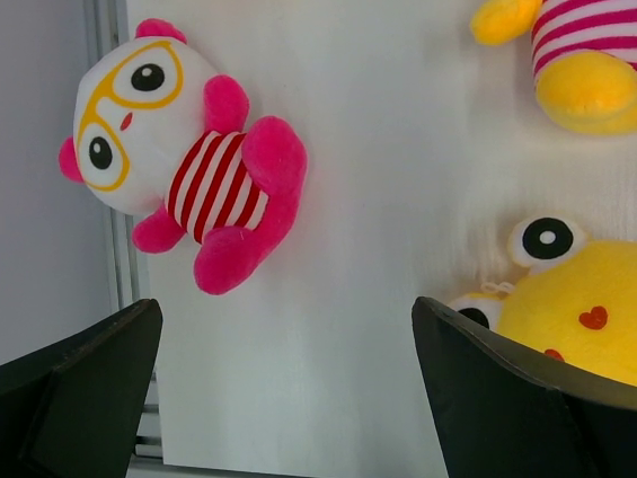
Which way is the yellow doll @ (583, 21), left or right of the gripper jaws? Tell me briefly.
The answer is right.
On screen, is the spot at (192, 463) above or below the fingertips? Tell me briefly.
In the image, the spot at (192, 463) is below the fingertips.
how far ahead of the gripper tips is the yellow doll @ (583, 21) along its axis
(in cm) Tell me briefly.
About 14.7 cm.
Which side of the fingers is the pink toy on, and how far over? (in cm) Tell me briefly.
7.9 cm to the left or so.
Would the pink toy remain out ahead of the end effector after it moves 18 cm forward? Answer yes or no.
no
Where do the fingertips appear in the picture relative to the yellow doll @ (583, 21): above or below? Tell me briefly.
The fingertips appear below the yellow doll @ (583, 21) in the picture.
